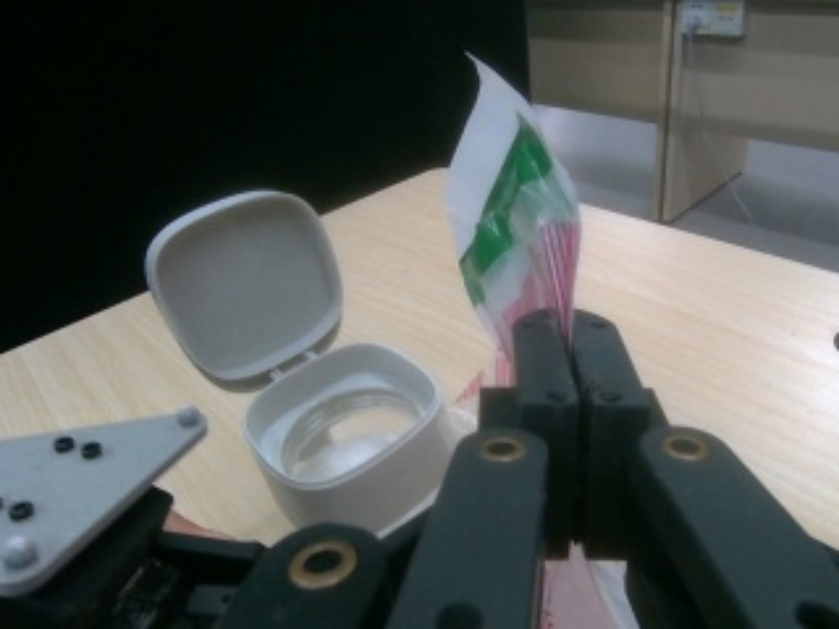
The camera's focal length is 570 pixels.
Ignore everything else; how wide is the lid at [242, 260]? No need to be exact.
I'd estimate 7 centimeters.
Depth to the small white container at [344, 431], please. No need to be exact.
I'd say 27 centimeters.
